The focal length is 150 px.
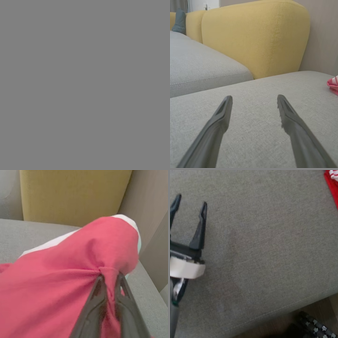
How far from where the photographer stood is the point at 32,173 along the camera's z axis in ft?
1.361

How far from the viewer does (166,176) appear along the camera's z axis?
34.5 centimetres

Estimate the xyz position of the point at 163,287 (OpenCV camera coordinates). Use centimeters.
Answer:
(35.6, 15.2, 61.3)

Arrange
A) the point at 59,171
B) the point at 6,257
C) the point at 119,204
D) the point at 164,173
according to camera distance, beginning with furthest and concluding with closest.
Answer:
1. the point at 119,204
2. the point at 59,171
3. the point at 164,173
4. the point at 6,257

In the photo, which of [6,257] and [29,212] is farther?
[29,212]

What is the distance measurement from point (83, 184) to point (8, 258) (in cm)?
28.3

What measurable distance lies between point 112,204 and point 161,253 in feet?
0.743

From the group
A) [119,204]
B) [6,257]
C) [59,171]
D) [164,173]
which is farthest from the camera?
[119,204]

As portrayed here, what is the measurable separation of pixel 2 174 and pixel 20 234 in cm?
42.5

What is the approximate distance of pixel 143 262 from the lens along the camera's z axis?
0.453 meters

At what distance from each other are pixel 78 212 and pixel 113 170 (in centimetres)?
15.4

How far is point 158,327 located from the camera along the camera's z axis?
238 millimetres

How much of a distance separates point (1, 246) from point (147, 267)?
0.405 metres

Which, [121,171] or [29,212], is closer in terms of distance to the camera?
[121,171]

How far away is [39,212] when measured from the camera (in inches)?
18.85

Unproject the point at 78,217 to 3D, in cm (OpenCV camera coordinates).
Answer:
(-1.5, -11.8, 49.5)

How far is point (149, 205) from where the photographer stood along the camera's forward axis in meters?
0.400

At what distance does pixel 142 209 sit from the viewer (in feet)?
1.398

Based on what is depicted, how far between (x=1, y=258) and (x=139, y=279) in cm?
27.6

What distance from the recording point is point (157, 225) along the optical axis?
37.2 centimetres

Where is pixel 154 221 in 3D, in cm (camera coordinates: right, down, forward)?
(18.8, -8.7, 38.2)

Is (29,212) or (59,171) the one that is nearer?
(59,171)

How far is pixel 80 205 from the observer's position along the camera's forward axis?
47.0 centimetres
